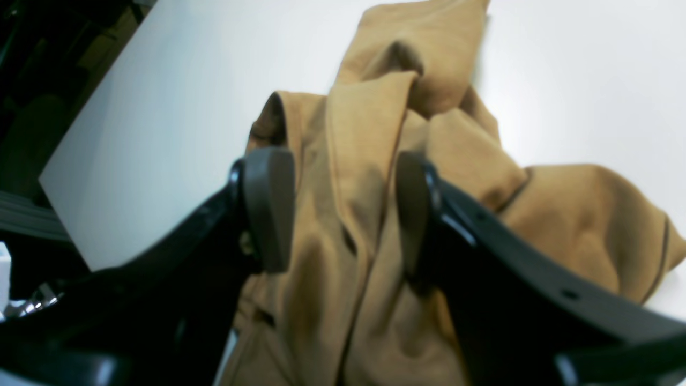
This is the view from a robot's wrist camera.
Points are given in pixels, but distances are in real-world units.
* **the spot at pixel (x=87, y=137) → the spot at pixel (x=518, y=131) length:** 46.9 centimetres
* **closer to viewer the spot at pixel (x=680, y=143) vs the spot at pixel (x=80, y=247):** the spot at pixel (x=680, y=143)
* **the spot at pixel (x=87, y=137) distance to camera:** 36.6 centimetres
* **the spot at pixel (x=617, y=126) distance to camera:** 15.9 centimetres
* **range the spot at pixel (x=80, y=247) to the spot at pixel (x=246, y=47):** 27.1 centimetres
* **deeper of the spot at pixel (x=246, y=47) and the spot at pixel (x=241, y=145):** the spot at pixel (x=246, y=47)
